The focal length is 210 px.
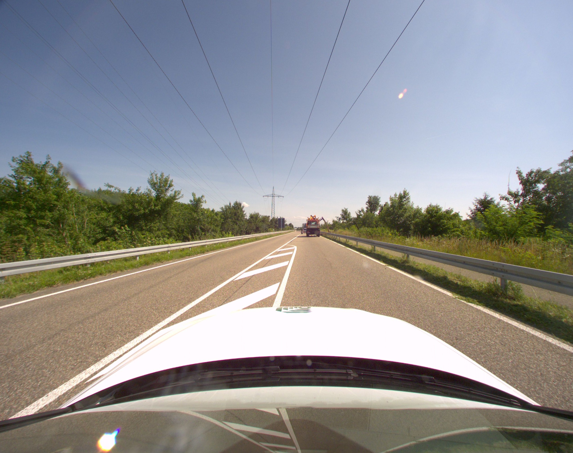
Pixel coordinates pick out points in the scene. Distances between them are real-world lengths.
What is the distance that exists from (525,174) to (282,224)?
6088cm

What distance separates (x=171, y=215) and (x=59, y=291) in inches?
547

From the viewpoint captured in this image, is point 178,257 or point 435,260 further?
point 178,257

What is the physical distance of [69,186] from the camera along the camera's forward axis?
1149 cm

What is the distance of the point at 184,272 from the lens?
755cm

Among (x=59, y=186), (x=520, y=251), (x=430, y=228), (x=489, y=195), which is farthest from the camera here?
(x=489, y=195)

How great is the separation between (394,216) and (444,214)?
5380 millimetres

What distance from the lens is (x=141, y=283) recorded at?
615 centimetres

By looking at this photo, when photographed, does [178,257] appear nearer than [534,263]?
No

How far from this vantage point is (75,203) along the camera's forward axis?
12.4 meters

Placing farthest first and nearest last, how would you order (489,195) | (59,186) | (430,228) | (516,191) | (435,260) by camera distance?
(489,195) → (430,228) → (516,191) → (59,186) → (435,260)

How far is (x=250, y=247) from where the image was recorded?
17556 millimetres

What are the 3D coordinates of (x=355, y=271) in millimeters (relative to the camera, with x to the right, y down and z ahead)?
(2246, 1565, 7427)

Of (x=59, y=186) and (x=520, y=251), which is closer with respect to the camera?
(x=520, y=251)

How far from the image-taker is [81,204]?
12592 mm

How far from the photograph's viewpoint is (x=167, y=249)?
35.7ft

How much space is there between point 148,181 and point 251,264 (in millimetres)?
12736

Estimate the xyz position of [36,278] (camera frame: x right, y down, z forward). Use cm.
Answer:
(-692, 143, 584)

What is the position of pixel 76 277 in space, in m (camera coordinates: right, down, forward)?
(-6.33, 1.53, 6.34)

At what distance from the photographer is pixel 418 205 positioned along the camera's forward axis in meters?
31.0

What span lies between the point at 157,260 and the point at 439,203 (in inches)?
1126

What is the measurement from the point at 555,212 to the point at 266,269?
1940 centimetres

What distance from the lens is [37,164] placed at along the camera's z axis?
1052cm
